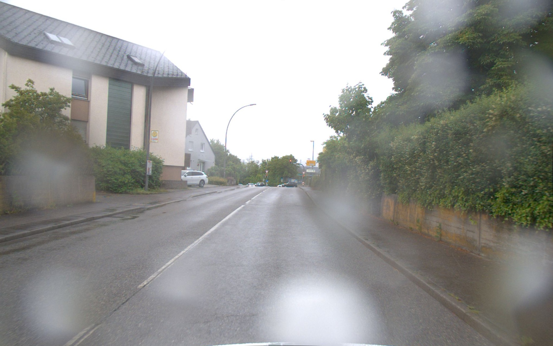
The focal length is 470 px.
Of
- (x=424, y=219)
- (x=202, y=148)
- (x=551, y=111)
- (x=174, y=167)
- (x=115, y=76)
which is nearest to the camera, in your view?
(x=551, y=111)

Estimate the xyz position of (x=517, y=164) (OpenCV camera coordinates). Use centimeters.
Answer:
(367, -8, 723)

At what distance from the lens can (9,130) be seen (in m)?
13.4

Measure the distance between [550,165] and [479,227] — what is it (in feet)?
8.76

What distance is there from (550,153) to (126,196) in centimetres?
2251

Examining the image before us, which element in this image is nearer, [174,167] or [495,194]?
[495,194]

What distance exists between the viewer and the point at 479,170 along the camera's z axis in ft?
27.9

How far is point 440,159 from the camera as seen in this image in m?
10.4

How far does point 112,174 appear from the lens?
26715 mm

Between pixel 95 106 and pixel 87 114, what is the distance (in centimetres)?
73

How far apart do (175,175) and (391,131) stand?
26.5m

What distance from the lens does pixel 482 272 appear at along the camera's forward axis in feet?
22.7

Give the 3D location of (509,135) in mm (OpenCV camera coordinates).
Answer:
(3567, -511, 7273)

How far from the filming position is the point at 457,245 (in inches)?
381

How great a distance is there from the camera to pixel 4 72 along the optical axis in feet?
86.9

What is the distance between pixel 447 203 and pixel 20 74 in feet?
84.3

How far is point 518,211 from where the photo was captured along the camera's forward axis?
7.42 m

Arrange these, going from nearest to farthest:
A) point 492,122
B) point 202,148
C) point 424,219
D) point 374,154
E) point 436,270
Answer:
point 436,270 → point 492,122 → point 424,219 → point 374,154 → point 202,148

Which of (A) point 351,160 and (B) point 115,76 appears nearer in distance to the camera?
(A) point 351,160

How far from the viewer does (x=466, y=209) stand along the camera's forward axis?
942 centimetres

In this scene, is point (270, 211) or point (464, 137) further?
point (270, 211)

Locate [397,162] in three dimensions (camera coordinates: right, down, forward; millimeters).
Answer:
(3544, -222, 14114)

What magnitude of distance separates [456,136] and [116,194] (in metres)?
20.9
